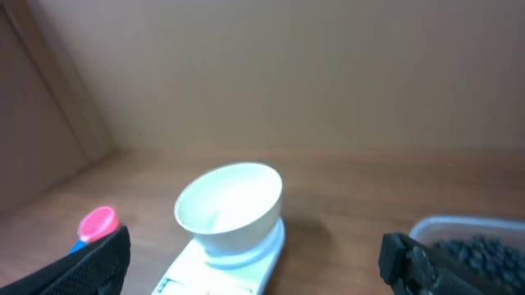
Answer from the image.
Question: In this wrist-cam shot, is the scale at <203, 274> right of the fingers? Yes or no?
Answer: no

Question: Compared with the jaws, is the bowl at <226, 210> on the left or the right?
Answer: left

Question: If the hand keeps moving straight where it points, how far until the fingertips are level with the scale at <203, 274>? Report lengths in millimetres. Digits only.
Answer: 200

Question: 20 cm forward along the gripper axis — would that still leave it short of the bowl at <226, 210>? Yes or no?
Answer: yes

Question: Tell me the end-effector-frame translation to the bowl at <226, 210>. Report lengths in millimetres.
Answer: left 61, down 227, forward 311

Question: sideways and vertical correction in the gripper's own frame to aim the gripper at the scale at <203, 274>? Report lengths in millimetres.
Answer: left 84, down 256

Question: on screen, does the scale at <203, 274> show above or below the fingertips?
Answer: below

